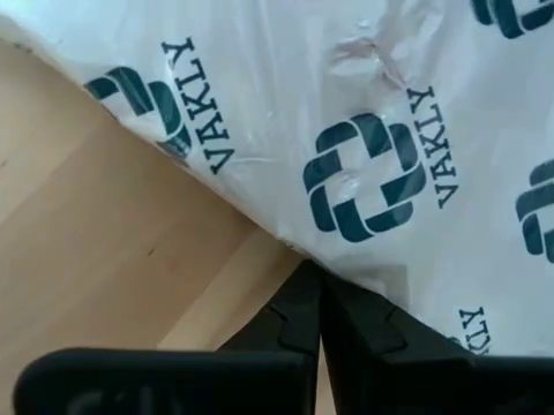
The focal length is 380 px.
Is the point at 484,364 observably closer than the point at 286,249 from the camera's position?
Yes

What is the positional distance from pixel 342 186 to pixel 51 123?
0.066 metres

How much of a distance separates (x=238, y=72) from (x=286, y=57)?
1.1 cm

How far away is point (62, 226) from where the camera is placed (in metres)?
0.081

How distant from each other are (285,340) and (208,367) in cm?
2.8

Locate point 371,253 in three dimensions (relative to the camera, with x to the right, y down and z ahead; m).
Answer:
(0.023, 0.011, 0.090)

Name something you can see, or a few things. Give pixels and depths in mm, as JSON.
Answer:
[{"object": "soft white packet", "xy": [405, 150], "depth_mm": 89}]

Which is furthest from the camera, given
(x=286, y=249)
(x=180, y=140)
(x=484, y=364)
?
(x=286, y=249)

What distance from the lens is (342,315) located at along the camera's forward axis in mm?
71

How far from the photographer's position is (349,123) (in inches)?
3.36

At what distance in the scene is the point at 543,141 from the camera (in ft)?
0.318

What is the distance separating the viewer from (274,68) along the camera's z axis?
8.1 centimetres

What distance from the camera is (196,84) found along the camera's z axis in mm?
80

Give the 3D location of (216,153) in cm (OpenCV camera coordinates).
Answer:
(-1.3, -1.2, 8.2)

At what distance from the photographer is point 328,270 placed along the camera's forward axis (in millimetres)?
90

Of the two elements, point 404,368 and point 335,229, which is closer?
point 404,368

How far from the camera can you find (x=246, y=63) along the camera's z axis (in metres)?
0.080
